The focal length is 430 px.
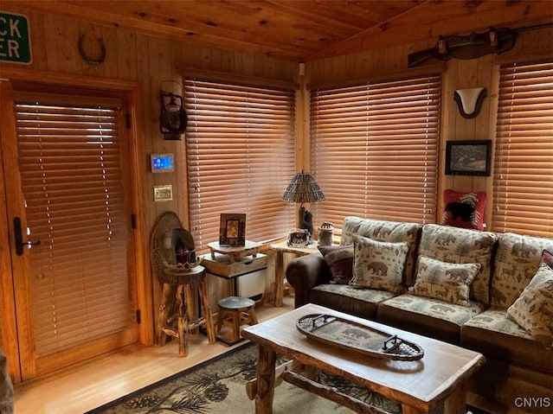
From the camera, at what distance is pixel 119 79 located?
3.16 meters

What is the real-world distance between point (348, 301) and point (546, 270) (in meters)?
1.30

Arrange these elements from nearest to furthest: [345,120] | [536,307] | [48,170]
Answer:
[536,307] < [48,170] < [345,120]

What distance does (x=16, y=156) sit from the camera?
2807 millimetres

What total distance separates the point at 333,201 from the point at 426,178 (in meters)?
1.02

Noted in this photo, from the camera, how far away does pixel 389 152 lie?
400 centimetres

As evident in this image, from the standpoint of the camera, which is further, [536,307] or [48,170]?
[48,170]

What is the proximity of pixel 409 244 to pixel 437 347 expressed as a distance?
1.30m

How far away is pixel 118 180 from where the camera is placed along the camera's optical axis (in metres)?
3.33

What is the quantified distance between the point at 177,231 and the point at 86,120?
109cm

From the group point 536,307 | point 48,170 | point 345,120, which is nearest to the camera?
point 536,307

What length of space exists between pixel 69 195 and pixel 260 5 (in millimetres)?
1929

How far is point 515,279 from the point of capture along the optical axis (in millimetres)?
2906

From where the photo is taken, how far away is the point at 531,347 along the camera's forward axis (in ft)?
7.89

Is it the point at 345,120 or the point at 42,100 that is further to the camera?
the point at 345,120

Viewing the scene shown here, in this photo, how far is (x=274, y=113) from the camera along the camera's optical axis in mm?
4375

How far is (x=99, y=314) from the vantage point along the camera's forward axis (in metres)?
3.31

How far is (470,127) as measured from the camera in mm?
3474

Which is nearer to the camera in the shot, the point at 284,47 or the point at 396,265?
the point at 396,265

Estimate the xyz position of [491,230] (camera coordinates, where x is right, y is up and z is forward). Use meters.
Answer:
(1.72, -0.19, 3.44)

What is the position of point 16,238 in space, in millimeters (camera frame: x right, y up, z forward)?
(-1724, -212, 2850)

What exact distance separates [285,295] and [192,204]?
156 cm

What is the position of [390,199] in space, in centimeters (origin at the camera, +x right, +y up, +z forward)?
(107, 7, 403)
